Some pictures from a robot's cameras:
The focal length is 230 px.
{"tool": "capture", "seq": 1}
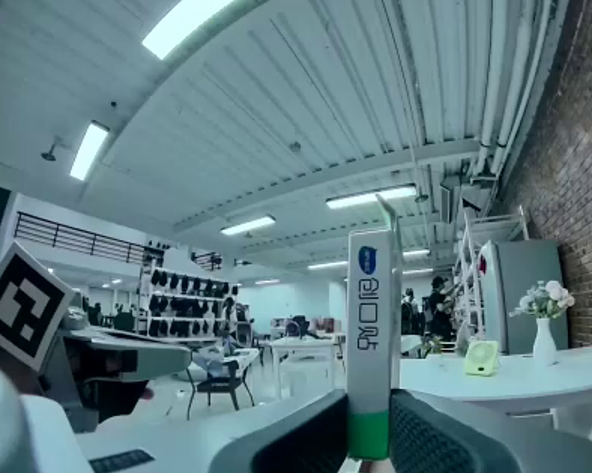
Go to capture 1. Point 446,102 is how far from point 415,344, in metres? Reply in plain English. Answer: ~2.84 m
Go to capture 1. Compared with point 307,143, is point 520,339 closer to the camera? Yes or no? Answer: Yes.
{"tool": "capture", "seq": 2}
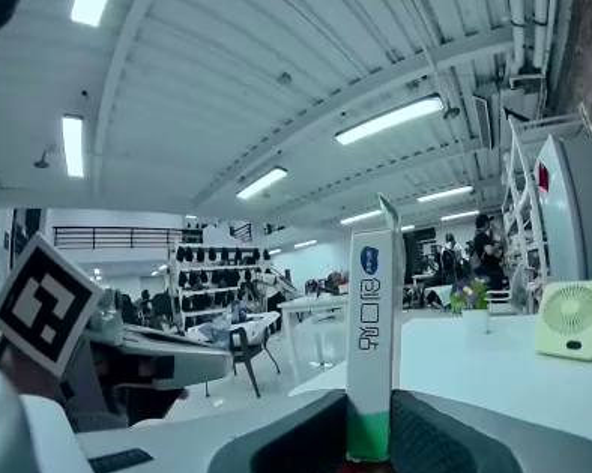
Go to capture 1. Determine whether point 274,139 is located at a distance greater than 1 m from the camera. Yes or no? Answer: Yes.
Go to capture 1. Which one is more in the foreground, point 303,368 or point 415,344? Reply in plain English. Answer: Point 303,368 is closest.
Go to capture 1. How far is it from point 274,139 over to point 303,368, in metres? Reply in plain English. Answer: I get 2.42 m.
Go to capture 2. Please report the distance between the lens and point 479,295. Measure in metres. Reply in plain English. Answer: 0.42 m.
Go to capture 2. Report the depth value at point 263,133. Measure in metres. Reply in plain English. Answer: 3.02 m from the camera.
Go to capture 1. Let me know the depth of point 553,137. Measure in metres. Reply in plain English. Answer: I'd estimate 0.92 m.
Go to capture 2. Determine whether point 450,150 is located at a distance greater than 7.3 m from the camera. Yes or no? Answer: No.
